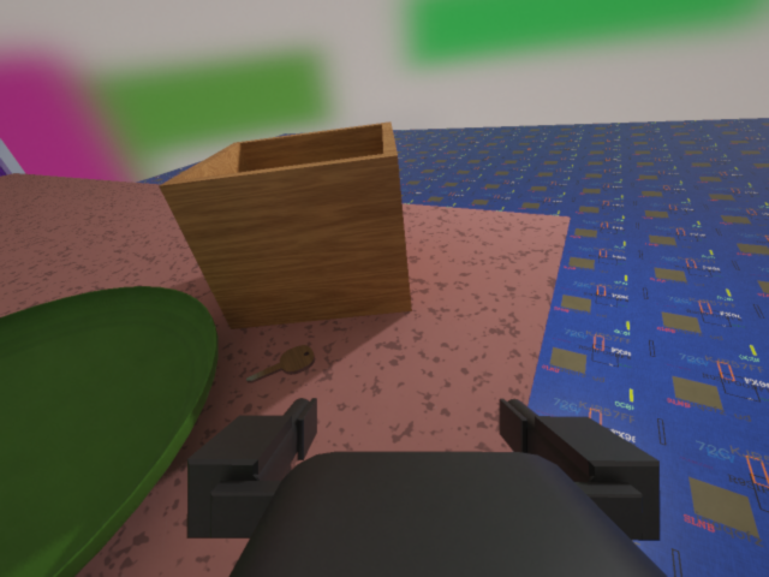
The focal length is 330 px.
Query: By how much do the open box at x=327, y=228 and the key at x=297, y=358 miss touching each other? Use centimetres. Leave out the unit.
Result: 3.1
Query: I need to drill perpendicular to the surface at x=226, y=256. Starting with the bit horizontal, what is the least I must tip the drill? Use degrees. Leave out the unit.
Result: 0
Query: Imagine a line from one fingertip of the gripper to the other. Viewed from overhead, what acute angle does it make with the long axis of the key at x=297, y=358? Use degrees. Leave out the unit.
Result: 27
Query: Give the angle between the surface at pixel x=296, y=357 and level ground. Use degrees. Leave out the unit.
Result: 0
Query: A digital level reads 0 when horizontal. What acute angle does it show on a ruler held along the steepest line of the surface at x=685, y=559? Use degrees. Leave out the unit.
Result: 0
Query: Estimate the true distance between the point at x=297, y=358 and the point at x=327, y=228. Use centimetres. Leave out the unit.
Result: 9.4
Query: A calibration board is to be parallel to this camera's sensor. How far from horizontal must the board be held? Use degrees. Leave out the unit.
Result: 56
